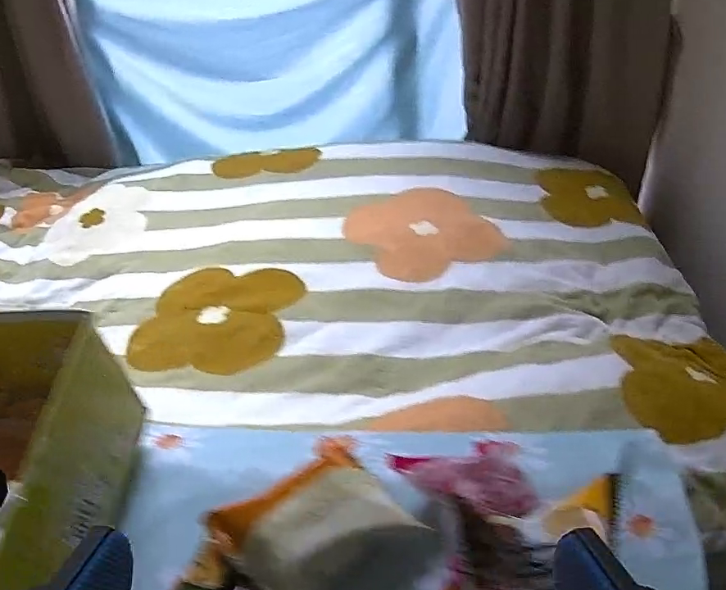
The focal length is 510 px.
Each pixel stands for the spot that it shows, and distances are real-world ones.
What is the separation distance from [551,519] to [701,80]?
1099 mm

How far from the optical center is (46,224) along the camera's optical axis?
108.4 cm

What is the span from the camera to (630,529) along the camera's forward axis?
30.7cm

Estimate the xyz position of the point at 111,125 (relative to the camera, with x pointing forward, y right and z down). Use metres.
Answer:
(1.444, -0.796, -0.588)

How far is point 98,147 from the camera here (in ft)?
4.64

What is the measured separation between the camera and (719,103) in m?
0.82

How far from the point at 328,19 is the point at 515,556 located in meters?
1.38

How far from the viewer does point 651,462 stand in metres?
0.34

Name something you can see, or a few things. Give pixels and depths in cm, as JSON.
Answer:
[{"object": "pink packet", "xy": [469, 478], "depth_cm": 30.7}, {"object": "orange-and-cream bag", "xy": [338, 536], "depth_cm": 27.4}, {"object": "blue sheet", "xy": [273, 36], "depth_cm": 128.8}, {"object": "yellow-green cardboard box", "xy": [76, 454], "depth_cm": 27.8}]

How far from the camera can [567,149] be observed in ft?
4.23

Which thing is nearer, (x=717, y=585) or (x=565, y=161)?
(x=717, y=585)

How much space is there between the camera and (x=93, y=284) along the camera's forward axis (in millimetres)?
901

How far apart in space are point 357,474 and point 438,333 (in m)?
0.45

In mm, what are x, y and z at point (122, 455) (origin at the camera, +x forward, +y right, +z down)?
(339, -184, 116)

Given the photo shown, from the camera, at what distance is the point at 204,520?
30.5 centimetres

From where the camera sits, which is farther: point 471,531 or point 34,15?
point 34,15

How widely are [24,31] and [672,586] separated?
1746mm

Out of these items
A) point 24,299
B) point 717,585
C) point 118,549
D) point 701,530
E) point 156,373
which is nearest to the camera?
point 118,549
